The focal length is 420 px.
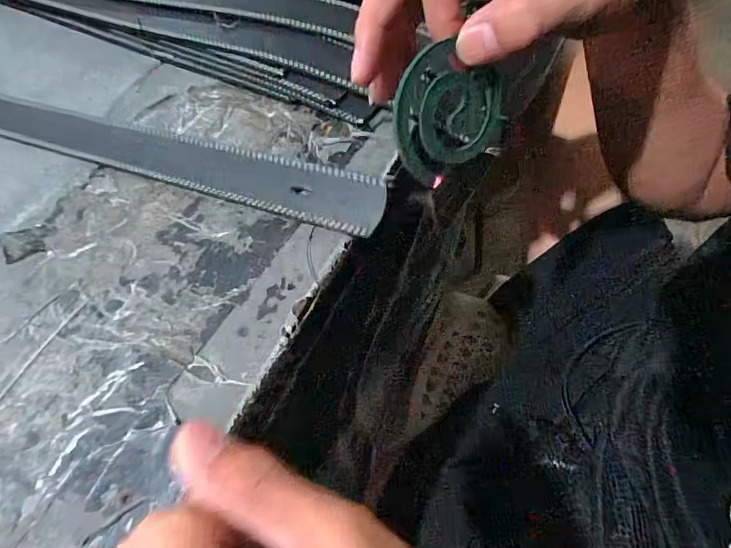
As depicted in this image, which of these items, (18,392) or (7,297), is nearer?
(18,392)

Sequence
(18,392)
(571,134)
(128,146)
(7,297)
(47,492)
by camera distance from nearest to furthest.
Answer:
(47,492), (18,392), (7,297), (128,146), (571,134)

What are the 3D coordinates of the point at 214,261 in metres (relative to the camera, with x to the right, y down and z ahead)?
(-0.080, -0.006, 0.237)

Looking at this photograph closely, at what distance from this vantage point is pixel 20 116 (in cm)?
32.9

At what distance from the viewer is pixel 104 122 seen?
1.009 feet

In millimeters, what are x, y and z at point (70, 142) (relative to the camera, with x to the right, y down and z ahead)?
(-195, -88, 305)

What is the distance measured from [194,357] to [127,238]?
0.09 meters

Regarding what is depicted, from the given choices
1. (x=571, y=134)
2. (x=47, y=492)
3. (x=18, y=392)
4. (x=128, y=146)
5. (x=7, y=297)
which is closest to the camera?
(x=47, y=492)

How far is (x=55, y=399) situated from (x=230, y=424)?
0.09 meters

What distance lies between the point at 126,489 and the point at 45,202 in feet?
0.63

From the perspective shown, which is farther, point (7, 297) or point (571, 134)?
point (571, 134)

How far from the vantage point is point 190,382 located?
0.20 m

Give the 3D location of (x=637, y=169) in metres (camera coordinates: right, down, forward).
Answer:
(0.216, -0.082, 0.310)

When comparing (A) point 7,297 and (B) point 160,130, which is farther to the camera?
(B) point 160,130

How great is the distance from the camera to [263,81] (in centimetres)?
28.5

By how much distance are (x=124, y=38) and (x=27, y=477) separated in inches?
11.94

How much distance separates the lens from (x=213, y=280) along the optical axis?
0.23m

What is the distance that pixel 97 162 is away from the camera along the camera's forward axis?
0.29m

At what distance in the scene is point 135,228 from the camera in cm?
25.8

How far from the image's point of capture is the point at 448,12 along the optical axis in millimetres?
174

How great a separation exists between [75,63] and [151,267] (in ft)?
0.71

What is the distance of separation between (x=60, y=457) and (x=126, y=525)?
4.8cm

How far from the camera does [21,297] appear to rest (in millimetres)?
250
